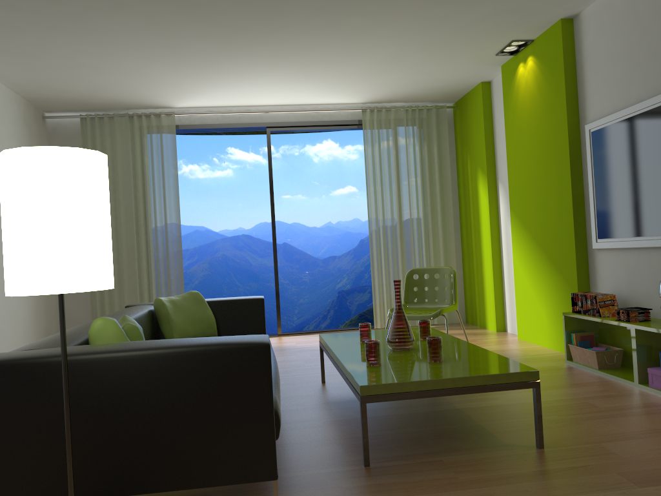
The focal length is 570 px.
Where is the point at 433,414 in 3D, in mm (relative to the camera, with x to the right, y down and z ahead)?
(565, 916, 3143)

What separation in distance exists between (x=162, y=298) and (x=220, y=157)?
9.06m

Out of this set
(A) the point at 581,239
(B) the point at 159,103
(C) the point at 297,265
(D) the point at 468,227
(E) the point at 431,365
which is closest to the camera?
(E) the point at 431,365

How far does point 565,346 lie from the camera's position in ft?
14.0

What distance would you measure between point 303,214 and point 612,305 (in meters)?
9.38

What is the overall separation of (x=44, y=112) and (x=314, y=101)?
116 inches

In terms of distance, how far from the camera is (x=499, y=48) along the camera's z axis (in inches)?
198

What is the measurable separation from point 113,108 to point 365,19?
3.29 meters

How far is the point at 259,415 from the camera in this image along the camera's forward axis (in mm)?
1962

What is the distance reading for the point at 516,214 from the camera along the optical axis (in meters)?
5.38

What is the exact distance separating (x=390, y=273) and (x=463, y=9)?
3.23 meters

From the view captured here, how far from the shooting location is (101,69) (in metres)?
4.98

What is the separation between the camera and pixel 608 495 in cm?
203

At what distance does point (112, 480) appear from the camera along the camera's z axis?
1905mm

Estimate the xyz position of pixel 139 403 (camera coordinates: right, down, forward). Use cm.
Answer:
(-64, 52, 191)

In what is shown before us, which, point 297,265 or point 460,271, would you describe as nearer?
point 460,271

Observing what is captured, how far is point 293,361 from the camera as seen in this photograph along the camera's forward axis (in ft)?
16.3

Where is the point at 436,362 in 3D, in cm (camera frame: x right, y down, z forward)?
(52, 57, 284)

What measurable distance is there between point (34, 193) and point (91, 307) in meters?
5.12

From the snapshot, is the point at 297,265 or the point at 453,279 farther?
the point at 297,265

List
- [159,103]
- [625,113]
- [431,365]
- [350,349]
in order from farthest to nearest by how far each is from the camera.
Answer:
[159,103], [625,113], [350,349], [431,365]

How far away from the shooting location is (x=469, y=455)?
2499 millimetres

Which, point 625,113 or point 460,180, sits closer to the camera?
point 625,113
